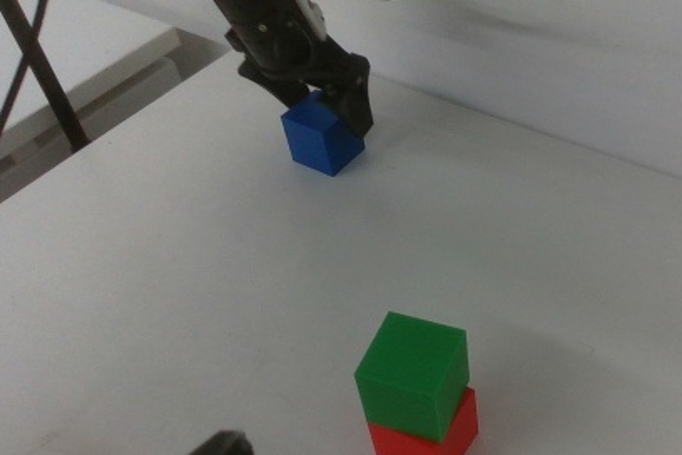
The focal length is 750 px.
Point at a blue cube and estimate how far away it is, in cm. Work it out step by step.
Location: (326, 146)
Opposite edges: (290, 107), (343, 166)
Size in pixels = sqrt((343 - 290)^2 + (166 - 107)^2) = 79 px
True size: about 7.0 cm
Distance from the camera = focal length * true size / size in pixels = 750 * 7.0 / 79 = 66.5 cm
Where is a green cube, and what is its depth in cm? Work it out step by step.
Location: (412, 373)
Opposite edges: (396, 428), (428, 322)
Size in pixels = sqrt((428 - 396)^2 + (428 - 322)^2) = 111 px
True size: about 6.7 cm
Distance from the camera = focal length * true size / size in pixels = 750 * 6.7 / 111 = 45.3 cm
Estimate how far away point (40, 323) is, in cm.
60.9
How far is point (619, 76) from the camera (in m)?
0.644
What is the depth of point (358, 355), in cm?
56.2
